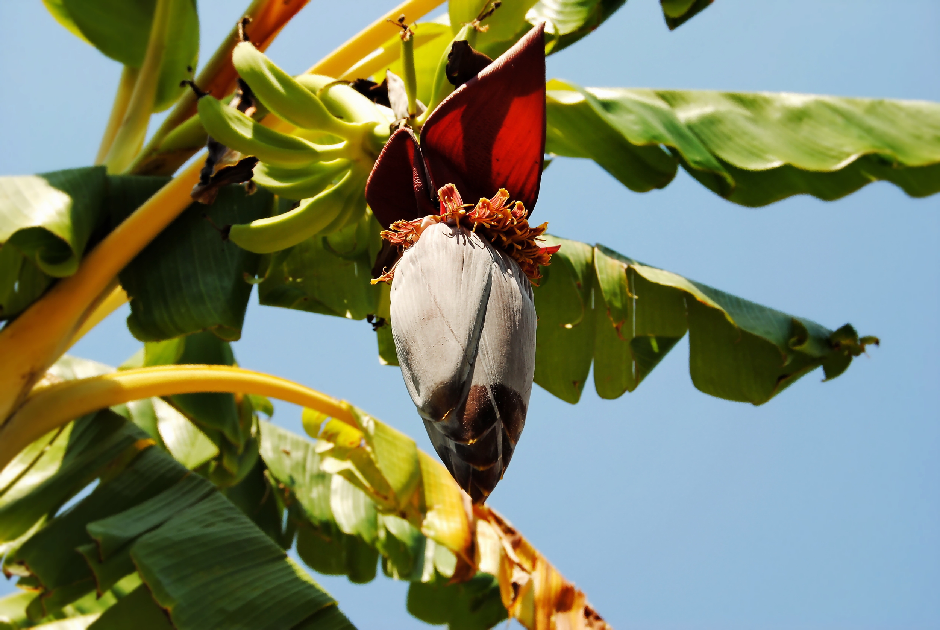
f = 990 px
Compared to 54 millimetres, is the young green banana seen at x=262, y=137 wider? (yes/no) no
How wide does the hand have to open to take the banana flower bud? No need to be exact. 105 millimetres
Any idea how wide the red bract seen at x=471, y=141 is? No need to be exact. 91 millimetres
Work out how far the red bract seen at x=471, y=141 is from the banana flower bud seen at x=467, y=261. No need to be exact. 100 millimetres
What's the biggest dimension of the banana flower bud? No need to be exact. 261 millimetres
